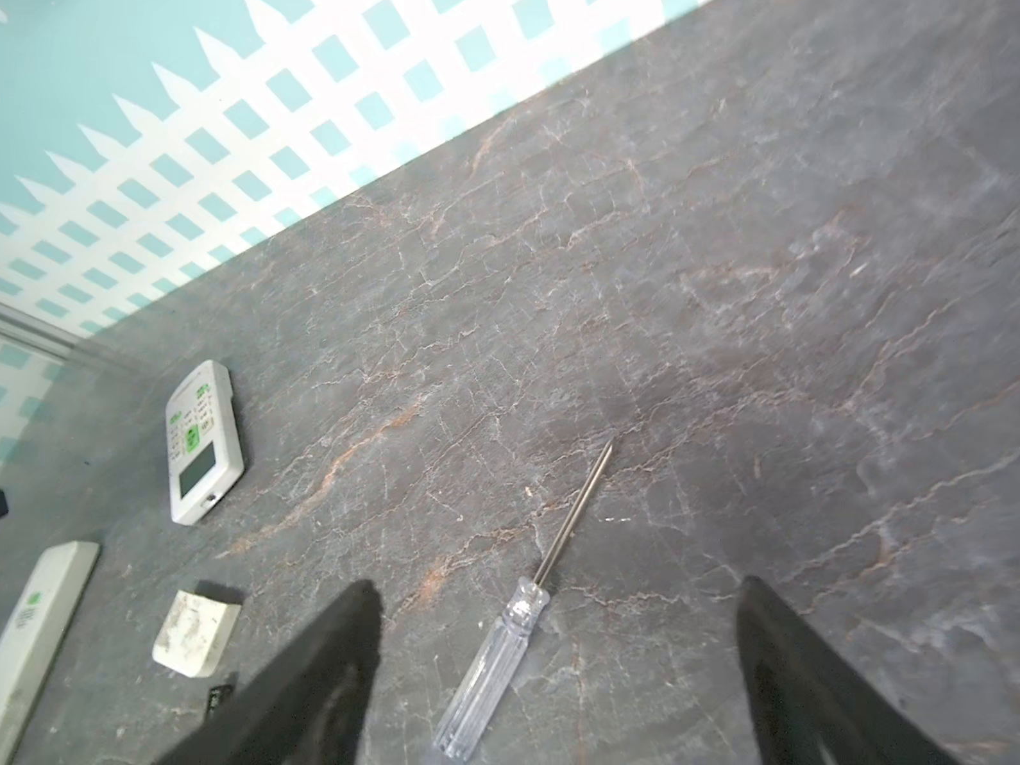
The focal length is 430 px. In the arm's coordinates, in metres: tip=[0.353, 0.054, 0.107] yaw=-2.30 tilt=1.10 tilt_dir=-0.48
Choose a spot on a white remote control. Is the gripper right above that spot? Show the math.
White remote control: pixel (203, 437)
Where the gripper would land: (659, 632)
Gap right in the picture ~ -0.338 m
Gap up in the picture ~ 0.130 m
Picture right, in the arm's axes = (cos(yaw), sin(yaw)) = (cos(-2.30), sin(-2.30)) = (-0.666, -0.746)
Picture up, in the arm's axes = (-sin(yaw), cos(yaw)) = (0.746, -0.666)
Move = gap right * picture right + gap up * picture up = -0.338 * (-0.666, -0.746) + 0.130 * (0.746, -0.666) = (0.322, 0.166) m
Goal = tip + move = (0.353, 0.054) + (0.322, 0.166) = (0.675, 0.220) m
Length of the move = sqrt(0.322**2 + 0.166**2) = 0.362 m
Lined up (within 0.02 m)? 0.362 >= 0.02, so no
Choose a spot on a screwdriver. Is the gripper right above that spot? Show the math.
Screwdriver: pixel (467, 715)
Where the gripper would land: (659, 632)
Gap right in the picture ~ -0.086 m
Gap up in the picture ~ -0.027 m
Picture right, in the arm's axes = (cos(yaw), sin(yaw)) = (cos(-2.30), sin(-2.30)) = (-0.666, -0.746)
Picture up, in the arm's axes = (-sin(yaw), cos(yaw)) = (0.746, -0.666)
Move = gap right * picture right + gap up * picture up = -0.086 * (-0.666, -0.746) + (-0.027) * (0.746, -0.666) = (0.037, 0.082) m
Goal = tip + move = (0.353, 0.054) + (0.037, 0.082) = (0.390, 0.136) m
Length of the move = sqrt(0.037**2 + 0.082**2) = 0.090 m
Lined up (within 0.02 m)? 0.090 >= 0.02, so no
